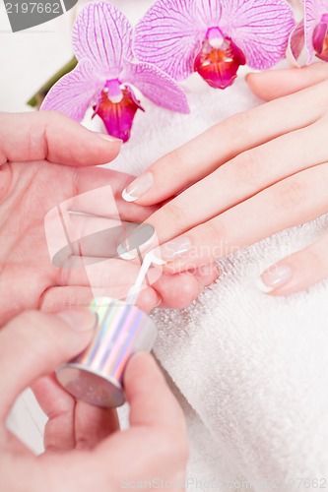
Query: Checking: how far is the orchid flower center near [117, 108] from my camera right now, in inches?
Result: about 15.3 inches
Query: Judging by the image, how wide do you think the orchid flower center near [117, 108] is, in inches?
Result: about 0.8 inches
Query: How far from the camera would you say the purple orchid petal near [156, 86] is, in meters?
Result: about 0.391 meters
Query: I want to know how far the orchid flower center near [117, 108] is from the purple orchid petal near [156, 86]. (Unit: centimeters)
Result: about 1.9 centimeters
